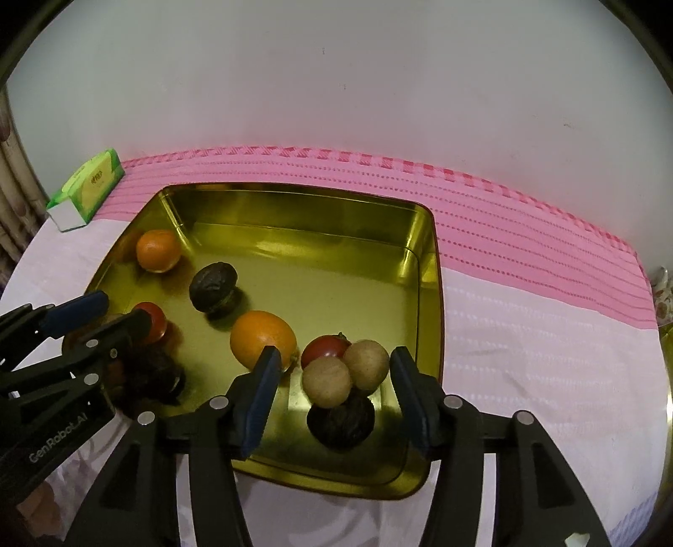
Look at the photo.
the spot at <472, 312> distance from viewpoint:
17.7 cm
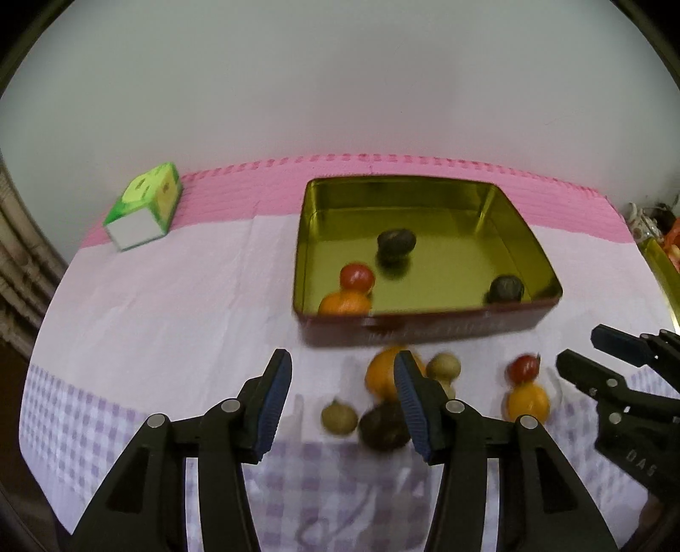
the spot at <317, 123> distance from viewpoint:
35.7 cm
